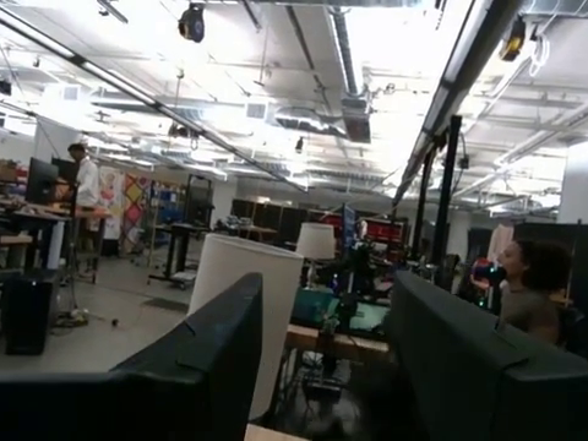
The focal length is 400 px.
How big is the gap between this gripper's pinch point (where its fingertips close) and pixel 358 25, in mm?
3512

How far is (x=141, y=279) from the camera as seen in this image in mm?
5955

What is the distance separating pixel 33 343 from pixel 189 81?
3450 millimetres

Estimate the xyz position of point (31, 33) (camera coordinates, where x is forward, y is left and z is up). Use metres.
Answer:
(4.194, 2.789, 1.984)

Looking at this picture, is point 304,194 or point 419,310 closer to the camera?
point 419,310

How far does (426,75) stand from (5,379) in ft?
13.887

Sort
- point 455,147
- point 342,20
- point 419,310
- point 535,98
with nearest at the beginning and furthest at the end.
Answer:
point 419,310 < point 455,147 < point 342,20 < point 535,98

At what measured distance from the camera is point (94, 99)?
5612mm

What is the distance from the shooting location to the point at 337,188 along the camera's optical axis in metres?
5.677

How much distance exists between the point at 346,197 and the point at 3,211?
3.993m

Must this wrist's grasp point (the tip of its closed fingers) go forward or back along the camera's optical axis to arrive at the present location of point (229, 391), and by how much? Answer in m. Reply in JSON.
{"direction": "back", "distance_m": 0.039}

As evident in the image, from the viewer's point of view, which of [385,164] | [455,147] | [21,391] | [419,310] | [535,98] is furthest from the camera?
[385,164]

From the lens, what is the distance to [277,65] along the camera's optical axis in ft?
14.331

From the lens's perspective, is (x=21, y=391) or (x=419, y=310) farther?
(x=419, y=310)

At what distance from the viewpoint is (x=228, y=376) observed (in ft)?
0.225

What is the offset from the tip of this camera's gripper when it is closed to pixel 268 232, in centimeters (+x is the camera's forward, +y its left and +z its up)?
(559.3, 36.8, -14.7)

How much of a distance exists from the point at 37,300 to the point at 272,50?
3.158 metres

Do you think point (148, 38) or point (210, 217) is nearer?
point (148, 38)

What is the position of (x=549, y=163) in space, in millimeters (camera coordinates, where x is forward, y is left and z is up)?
(5074, -3299, 736)

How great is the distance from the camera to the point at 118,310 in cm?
453.6

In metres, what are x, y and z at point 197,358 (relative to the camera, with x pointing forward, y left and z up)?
(0.061, 0.015, -0.021)

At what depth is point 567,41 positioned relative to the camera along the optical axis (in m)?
3.185

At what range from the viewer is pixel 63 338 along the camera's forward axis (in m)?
3.505

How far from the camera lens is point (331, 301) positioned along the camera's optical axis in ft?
6.663

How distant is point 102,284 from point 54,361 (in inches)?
97.48

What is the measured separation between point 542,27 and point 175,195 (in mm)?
4934

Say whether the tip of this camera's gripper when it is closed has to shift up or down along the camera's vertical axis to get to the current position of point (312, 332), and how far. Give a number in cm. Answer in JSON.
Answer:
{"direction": "down", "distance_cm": 47.7}
